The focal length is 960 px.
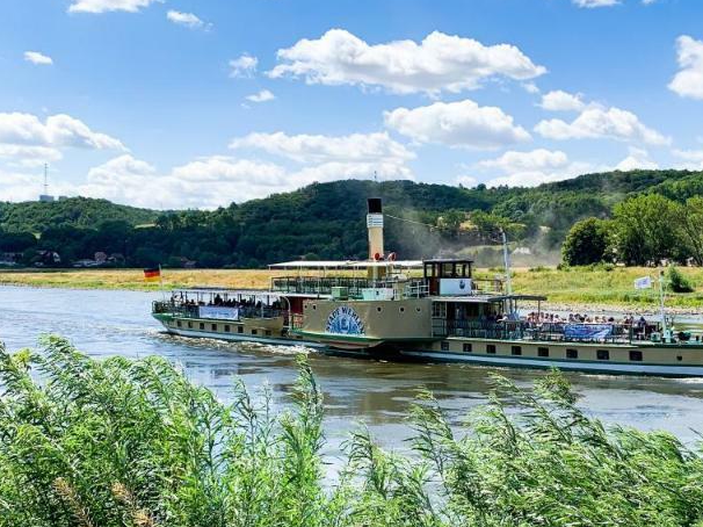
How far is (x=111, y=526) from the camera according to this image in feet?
28.3

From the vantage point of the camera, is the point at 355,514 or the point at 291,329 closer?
the point at 355,514

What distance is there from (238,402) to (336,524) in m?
2.14

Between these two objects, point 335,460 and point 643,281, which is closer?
point 335,460

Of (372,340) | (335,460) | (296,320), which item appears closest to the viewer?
(335,460)

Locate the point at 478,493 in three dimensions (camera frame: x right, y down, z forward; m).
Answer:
(1.40, 2.56, 10.39)

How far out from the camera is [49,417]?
31.8 ft

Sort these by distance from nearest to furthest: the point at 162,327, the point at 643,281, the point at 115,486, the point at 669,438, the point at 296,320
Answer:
the point at 115,486
the point at 669,438
the point at 643,281
the point at 296,320
the point at 162,327

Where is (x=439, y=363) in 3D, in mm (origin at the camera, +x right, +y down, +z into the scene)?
(4625, 5308, 50030)

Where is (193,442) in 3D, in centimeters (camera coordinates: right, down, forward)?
(-157, 181, 976)

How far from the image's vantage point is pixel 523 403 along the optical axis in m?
12.1

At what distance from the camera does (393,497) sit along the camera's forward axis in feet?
35.9

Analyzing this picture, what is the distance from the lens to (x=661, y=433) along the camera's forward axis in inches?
391

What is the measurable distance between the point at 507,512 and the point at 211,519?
10.1 ft

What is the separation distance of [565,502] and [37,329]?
64.1 metres

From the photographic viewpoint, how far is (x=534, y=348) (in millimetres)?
46623

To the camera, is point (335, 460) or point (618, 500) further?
point (335, 460)

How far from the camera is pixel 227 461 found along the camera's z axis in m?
11.0

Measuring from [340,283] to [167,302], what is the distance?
25708 mm

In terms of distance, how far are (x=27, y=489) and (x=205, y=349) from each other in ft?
173

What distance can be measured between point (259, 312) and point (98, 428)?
56.8 m

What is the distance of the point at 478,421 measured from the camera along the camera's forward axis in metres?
11.5

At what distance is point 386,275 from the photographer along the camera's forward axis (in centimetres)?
5653
